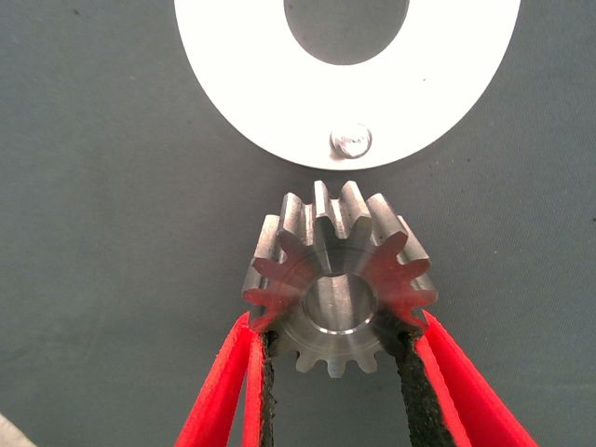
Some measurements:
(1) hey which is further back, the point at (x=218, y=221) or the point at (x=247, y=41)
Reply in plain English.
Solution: Of the point at (x=218, y=221) and the point at (x=247, y=41), the one with the larger depth is the point at (x=218, y=221).
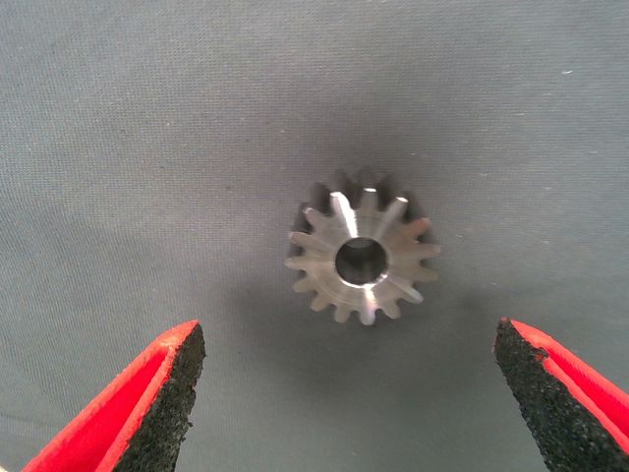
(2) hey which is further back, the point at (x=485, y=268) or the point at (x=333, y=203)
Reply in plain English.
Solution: Of the point at (x=485, y=268) and the point at (x=333, y=203), the one with the larger depth is the point at (x=485, y=268).
